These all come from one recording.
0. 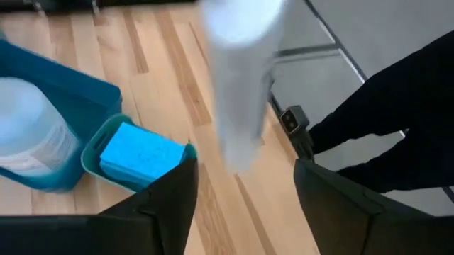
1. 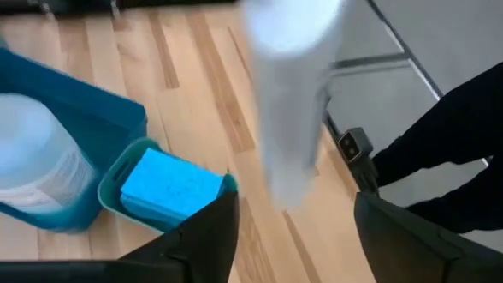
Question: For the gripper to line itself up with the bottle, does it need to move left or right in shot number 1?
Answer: left

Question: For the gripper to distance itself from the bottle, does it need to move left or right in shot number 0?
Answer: right

